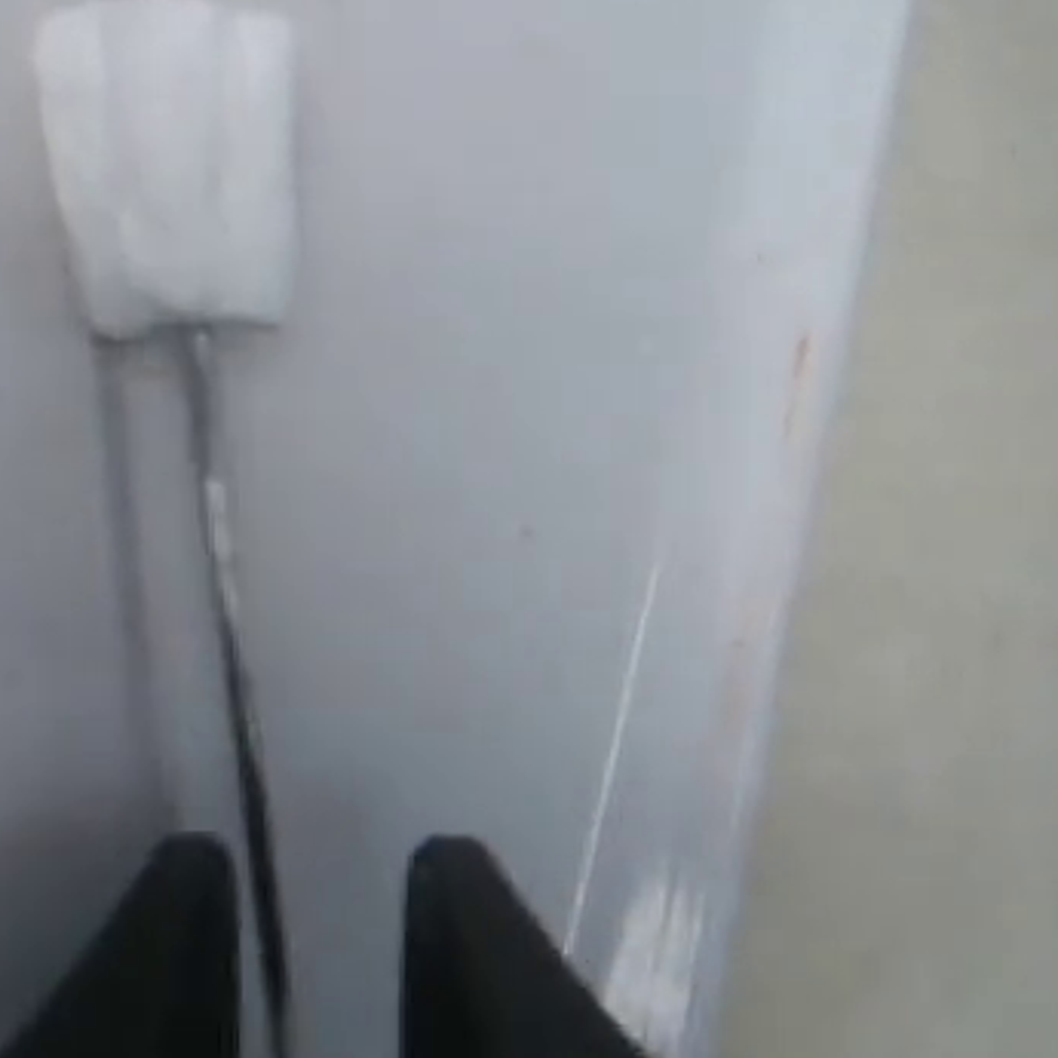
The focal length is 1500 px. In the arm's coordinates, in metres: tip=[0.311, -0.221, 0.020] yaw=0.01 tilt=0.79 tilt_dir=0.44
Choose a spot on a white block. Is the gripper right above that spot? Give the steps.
White block: pixel (170, 90)
Where the gripper would land: (163, 884)
Offset right in the picture: about -0.001 m
Offset up in the picture: about 0.070 m
Picture right, in the arm's axes = (cos(yaw), sin(yaw)) = (cos(0.01), sin(0.01)) = (1.000, 0.010)
Picture up, in the arm's axes = (-sin(yaw), cos(yaw)) = (-0.010, 1.000)
Move = offset right * picture right + offset up * picture up = -0.001 * (1.000, 0.010) + 0.070 * (-0.010, 1.000) = (-0.002, 0.070) m
Goal = tip + move = (0.311, -0.221) + (-0.002, 0.070) = (0.309, -0.151) m
Distance to move = sqrt((-0.002)^2 + 0.070^2) = 0.070 m
Lined up (within 0.02 m)? 0.070 >= 0.02, so no
